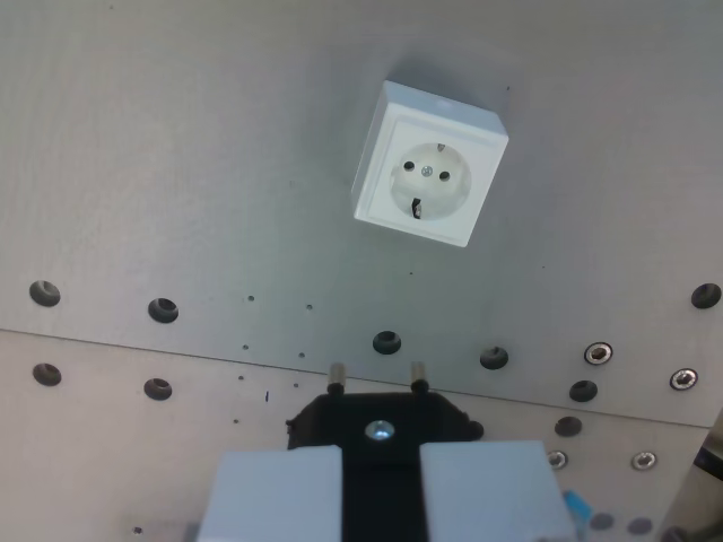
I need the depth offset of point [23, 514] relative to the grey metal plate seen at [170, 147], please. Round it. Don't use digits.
Thirteen centimetres.
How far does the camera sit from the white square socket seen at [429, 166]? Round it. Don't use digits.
Thirty-four centimetres.
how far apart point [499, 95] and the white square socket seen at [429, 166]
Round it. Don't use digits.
Six centimetres.
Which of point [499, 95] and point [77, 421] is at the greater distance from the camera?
Point [77, 421].
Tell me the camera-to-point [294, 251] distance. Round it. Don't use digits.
Forty centimetres.
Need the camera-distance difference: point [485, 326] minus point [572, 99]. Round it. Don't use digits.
Six centimetres.
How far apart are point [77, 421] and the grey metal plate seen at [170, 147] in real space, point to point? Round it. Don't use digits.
Twenty-one centimetres.
